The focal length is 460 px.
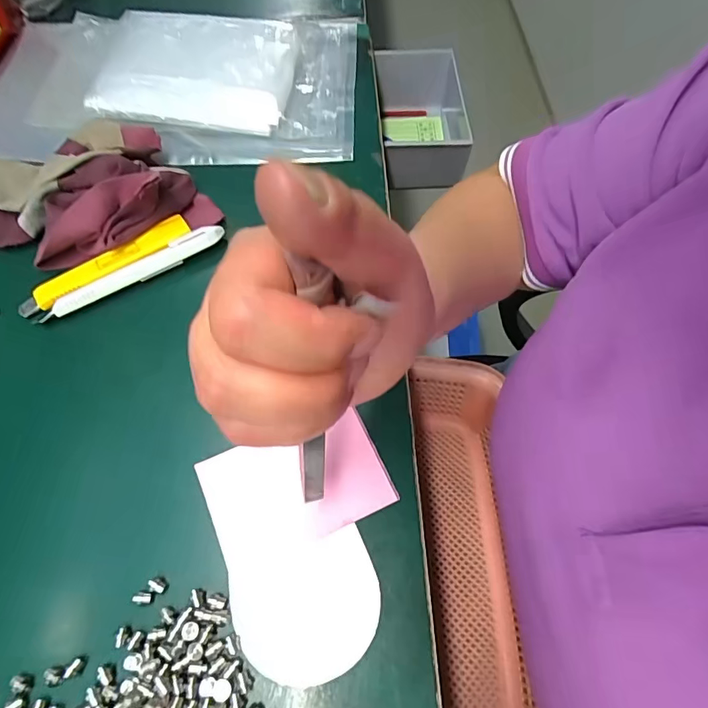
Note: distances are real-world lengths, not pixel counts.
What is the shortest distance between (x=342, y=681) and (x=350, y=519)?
0.074 m

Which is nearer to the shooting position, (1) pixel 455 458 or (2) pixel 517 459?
(2) pixel 517 459

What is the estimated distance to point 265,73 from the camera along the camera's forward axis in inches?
15.71

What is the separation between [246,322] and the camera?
0.114 meters

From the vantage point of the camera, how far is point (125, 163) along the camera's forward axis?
1.092 ft

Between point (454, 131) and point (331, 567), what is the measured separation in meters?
0.515

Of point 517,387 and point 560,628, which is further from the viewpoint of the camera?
point 517,387

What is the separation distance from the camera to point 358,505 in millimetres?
257

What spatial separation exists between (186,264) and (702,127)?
0.301 metres

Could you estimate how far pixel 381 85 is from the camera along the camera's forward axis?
51.7 centimetres

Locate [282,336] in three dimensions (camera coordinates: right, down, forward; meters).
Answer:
(-0.018, -0.004, 0.117)

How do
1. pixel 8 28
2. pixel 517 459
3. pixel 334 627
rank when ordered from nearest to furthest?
pixel 334 627 → pixel 517 459 → pixel 8 28

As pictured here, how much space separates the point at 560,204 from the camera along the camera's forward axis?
10.34 inches

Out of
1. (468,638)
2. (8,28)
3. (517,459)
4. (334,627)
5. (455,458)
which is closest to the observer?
(334,627)

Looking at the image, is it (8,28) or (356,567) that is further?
(8,28)

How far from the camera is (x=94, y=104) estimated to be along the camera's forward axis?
1.250ft

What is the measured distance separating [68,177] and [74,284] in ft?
0.268

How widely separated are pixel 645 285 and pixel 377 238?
5.80 inches

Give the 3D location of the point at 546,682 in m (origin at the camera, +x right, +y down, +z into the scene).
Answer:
(0.091, 0.155, 0.218)

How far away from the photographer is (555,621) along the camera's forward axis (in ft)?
0.693

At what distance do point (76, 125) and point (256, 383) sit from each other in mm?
389

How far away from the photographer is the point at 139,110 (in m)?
0.383

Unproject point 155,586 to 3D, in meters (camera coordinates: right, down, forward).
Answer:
(-0.103, 0.121, 0.239)
